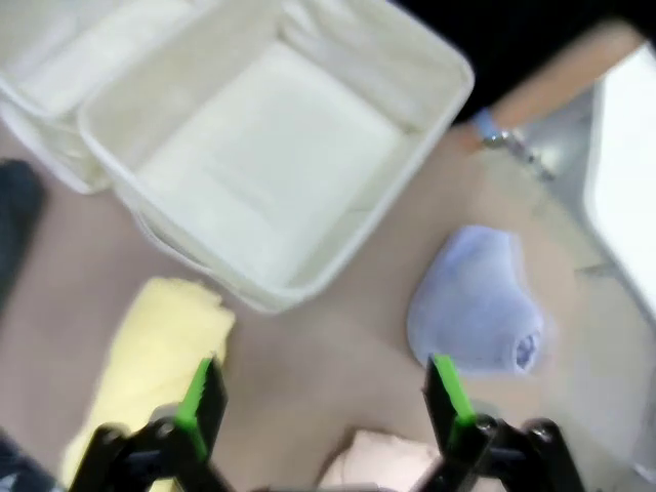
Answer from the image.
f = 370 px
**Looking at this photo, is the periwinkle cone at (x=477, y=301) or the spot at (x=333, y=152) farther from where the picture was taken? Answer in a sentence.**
From the camera's viewpoint, the farther of the periwinkle cone at (x=477, y=301) and the spot at (x=333, y=152) is the spot at (x=333, y=152).

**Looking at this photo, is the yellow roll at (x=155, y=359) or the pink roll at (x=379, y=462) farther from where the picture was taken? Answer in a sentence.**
From the camera's viewpoint, the farther of the yellow roll at (x=155, y=359) and the pink roll at (x=379, y=462) is the pink roll.

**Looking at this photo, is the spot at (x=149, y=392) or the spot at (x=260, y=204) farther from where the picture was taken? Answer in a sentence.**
From the camera's viewpoint, the farther of the spot at (x=149, y=392) and the spot at (x=260, y=204) is the spot at (x=260, y=204).

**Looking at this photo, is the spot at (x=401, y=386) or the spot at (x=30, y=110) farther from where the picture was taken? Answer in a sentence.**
From the camera's viewpoint, the farther of the spot at (x=401, y=386) and the spot at (x=30, y=110) is the spot at (x=401, y=386).

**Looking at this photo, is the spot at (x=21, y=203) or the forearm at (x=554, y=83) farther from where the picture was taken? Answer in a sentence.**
From the camera's viewpoint, the farther of the spot at (x=21, y=203) and the forearm at (x=554, y=83) is the forearm at (x=554, y=83).

